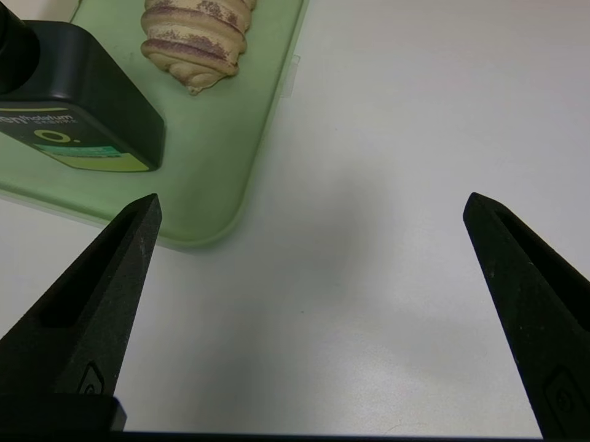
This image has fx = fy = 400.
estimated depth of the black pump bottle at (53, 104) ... 15.2 centimetres
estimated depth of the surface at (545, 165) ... 24.4 centimetres
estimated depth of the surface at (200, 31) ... 22.3 centimetres
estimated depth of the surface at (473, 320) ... 23.0 centimetres
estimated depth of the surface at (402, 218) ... 24.1 centimetres
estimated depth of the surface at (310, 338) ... 23.1 centimetres
